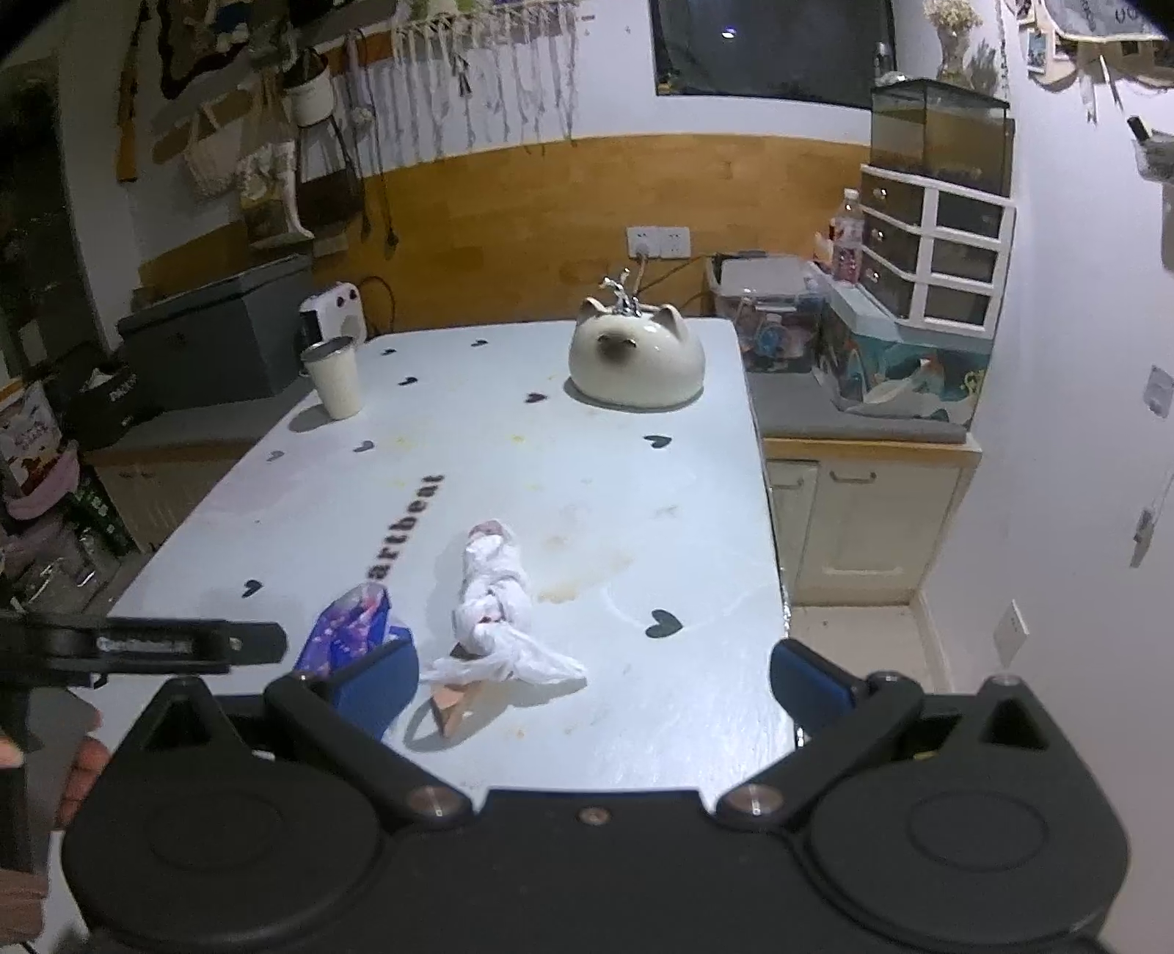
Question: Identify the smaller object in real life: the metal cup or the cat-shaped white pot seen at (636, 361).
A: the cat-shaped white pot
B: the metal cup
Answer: B

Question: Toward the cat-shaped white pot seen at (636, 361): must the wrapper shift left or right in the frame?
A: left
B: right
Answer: B

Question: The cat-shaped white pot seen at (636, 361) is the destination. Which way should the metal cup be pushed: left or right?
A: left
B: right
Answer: B

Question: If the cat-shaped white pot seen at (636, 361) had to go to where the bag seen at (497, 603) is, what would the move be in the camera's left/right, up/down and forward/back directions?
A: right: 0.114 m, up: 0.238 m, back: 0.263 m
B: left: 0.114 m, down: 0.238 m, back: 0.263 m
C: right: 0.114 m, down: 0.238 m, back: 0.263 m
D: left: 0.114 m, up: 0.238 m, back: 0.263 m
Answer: B

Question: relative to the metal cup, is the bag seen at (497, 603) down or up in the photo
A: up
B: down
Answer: B

